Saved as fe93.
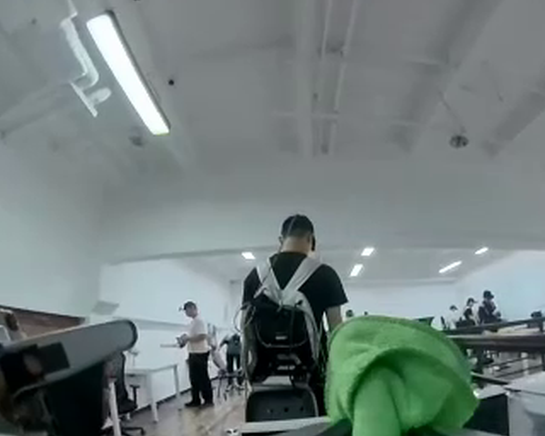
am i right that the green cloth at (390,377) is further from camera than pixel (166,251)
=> No.
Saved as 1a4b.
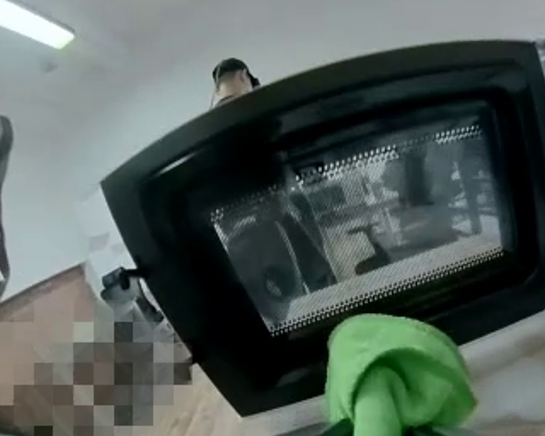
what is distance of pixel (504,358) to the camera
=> 0.4 feet.
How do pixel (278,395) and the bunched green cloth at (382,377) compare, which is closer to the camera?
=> The bunched green cloth at (382,377).
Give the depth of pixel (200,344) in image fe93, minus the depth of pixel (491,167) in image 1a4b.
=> 12.1 feet.
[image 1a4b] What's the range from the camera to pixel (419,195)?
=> 0.6 feet.
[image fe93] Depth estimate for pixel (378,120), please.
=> 9.7 feet.
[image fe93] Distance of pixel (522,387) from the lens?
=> 0.6 feet.
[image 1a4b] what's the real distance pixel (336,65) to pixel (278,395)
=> 0.8 feet.
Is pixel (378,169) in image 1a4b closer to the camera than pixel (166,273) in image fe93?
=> Yes.
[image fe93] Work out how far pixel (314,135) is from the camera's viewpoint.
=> 10.7 feet.
